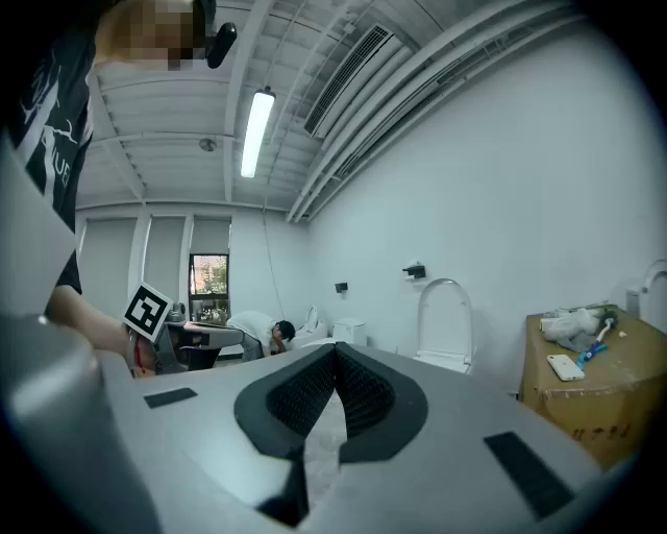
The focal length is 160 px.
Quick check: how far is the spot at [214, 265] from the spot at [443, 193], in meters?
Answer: 3.332
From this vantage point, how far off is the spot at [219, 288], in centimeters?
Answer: 237.4
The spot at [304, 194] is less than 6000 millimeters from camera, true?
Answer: Yep.
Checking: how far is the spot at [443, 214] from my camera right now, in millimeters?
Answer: 1079
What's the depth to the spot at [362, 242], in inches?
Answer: 75.0
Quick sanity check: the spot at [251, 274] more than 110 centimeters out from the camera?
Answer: Yep.
